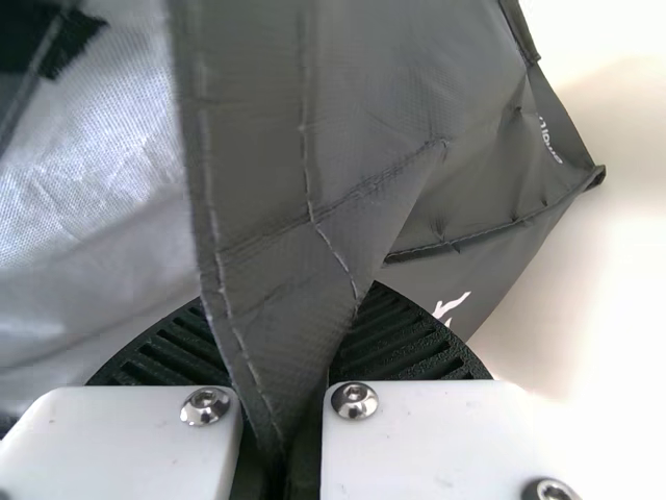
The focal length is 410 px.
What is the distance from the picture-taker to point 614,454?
0.288 m

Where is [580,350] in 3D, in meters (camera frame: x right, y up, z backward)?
(0.196, -0.080, -0.322)

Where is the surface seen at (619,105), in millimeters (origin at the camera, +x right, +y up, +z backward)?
(259, 130, -366)

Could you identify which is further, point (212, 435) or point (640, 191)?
point (640, 191)

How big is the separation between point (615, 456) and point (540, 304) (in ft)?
0.393

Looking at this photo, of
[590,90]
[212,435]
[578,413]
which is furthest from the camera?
[590,90]

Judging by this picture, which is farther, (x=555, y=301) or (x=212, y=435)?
(x=555, y=301)

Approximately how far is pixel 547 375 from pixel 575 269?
9.2cm

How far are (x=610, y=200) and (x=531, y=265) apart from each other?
0.083 meters

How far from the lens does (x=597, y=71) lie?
1.276 feet

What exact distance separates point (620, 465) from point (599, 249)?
0.161 meters

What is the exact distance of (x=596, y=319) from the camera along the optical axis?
1.057ft

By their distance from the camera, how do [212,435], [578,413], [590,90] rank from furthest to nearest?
[590,90]
[578,413]
[212,435]

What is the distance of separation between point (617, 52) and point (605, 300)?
9.47 inches

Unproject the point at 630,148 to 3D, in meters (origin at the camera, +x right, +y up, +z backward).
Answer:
(0.256, 0.087, -0.349)

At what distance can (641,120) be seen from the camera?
35.1 cm

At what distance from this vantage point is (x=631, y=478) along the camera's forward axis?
278mm

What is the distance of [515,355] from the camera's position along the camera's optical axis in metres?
0.349

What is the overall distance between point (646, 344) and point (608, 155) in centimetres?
16.4

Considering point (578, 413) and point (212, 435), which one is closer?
point (212, 435)

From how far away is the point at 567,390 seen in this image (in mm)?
318

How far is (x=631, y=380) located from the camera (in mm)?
296

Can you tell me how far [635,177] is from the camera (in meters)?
0.339
